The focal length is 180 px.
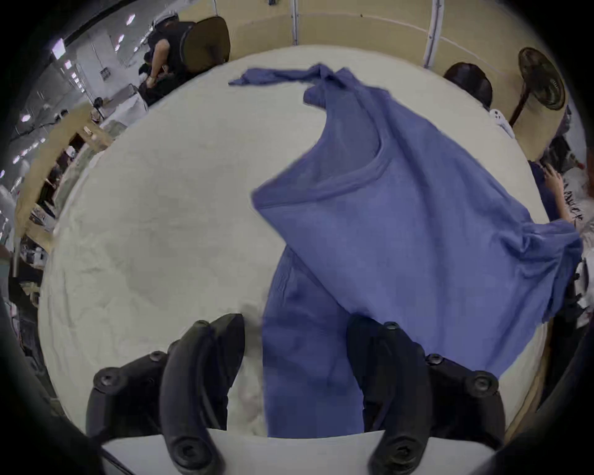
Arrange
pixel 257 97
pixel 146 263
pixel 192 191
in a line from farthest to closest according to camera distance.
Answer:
pixel 257 97 → pixel 192 191 → pixel 146 263

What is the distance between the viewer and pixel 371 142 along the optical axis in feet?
0.502

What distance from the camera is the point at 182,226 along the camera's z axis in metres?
0.126

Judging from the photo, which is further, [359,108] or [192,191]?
[359,108]

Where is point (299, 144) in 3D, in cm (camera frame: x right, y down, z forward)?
(0.2, -9.0, 15.4)

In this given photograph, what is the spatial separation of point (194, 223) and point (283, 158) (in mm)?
94

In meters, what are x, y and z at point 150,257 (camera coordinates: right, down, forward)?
(-0.127, 0.017, 0.117)

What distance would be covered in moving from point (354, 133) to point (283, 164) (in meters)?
0.087

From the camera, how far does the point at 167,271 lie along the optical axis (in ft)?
0.368

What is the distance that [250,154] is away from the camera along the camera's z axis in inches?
6.02

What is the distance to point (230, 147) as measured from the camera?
161 millimetres

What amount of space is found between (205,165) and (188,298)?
0.413 feet

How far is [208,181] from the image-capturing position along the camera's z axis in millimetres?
143

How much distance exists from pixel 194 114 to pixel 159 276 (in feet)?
0.887

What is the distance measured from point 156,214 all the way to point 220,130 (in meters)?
0.126

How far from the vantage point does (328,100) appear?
181mm

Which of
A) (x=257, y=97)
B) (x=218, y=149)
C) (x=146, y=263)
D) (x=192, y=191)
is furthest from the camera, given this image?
(x=257, y=97)

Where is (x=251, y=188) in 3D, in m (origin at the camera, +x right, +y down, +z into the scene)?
(-0.037, -0.041, 0.136)

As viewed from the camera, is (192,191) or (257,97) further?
(257,97)

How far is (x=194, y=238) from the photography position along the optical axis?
12.1 centimetres

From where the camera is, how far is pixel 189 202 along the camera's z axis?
135mm

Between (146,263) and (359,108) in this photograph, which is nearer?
(146,263)

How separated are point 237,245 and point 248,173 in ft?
0.212
